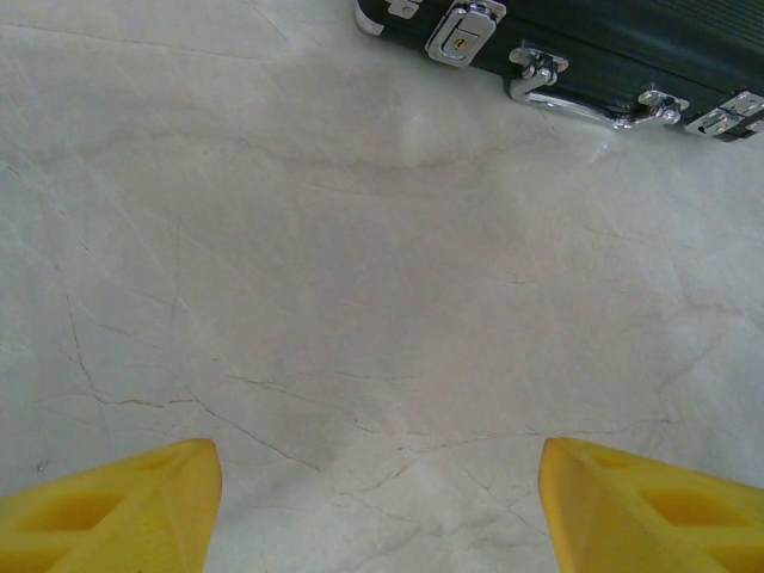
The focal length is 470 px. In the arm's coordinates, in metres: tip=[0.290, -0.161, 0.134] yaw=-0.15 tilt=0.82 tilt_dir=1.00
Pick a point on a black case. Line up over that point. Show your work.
Black case: pixel (688, 50)
Where the gripper would land: (268, 443)
Gap right in the image ≈ 0.197 m
Gap up in the image ≈ 0.198 m
Image right, in the arm's axes = (cos(yaw), sin(yaw)) = (cos(-0.15), sin(-0.15)) = (0.989, -0.149)
Image up, in the arm's axes = (-sin(yaw), cos(yaw)) = (0.149, 0.989)
Move = gap right · image right + gap up · image up = 0.197 · (0.989, -0.149) + 0.198 · (0.149, 0.989) = (0.224, 0.166) m
Target = tip + move = (0.290, -0.161) + (0.224, 0.166) = (0.514, 0.005) m
Length of the move = √(0.224² + 0.166²) = 0.279 m
Lined up to begin with (within 0.02 m)? 0.279 ≥ 0.02, so no
